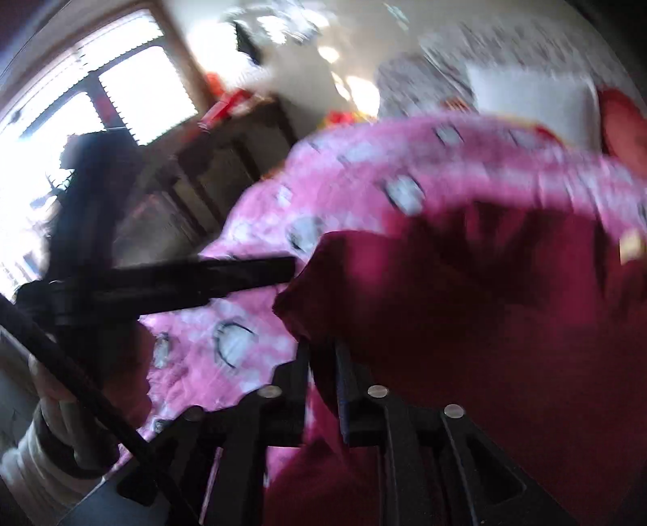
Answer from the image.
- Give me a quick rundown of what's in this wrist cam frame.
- A black gripper is at a dark red cloth lying over a pink patterned cover on a bed. A second black gripper device is held by a hand at the left. Behind are a bright window, a dark wooden table with red items on it, and a white pillow at the far end of the bed.
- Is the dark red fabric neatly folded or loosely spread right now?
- It's loosely spread and rumpled, not neatly folded.
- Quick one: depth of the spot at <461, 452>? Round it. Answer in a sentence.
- I'd say 0.05 meters.
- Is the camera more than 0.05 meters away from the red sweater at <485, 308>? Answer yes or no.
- Yes
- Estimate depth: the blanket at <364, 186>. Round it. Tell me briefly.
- About 0.22 meters.
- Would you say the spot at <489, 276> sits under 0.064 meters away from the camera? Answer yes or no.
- No
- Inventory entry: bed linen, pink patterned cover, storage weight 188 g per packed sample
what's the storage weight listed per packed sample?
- 188 g
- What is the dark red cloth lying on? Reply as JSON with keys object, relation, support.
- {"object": "dark red cloth", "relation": "on", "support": "pink patterned bed cover"}
